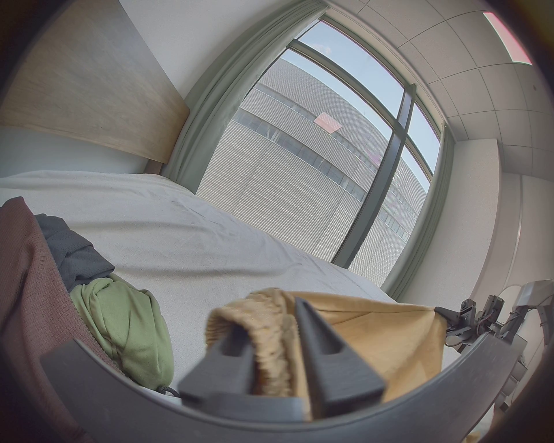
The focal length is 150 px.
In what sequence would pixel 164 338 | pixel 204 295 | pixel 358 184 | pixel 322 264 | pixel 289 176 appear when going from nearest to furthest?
pixel 164 338, pixel 204 295, pixel 322 264, pixel 289 176, pixel 358 184

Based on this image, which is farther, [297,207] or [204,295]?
[297,207]

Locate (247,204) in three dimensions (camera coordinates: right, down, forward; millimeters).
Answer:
(-214, -128, 1072)

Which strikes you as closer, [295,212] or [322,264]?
[322,264]

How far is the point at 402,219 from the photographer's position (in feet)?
4.510

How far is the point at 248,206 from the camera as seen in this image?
42.34 inches

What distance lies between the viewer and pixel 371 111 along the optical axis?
3.831ft

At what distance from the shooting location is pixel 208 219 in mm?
595

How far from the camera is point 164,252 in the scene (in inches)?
9.76

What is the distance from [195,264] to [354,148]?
1.483 meters

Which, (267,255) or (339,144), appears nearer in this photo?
(267,255)

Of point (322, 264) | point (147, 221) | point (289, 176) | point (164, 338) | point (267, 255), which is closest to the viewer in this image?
point (164, 338)

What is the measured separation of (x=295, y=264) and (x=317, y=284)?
0.136 meters

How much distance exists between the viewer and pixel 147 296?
12.2 cm

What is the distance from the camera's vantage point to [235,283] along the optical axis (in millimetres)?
294

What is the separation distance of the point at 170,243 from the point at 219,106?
35.06 inches

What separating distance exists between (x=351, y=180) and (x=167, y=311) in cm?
145.3

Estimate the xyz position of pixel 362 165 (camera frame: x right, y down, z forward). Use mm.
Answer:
(807, -532, 1249)

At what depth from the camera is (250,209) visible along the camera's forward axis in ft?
3.550

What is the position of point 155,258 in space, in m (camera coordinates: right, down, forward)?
(-0.215, 0.066, 0.216)

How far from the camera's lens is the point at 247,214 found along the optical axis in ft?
3.554

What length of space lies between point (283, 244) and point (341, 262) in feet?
2.328

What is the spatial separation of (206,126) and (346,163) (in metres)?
1.136
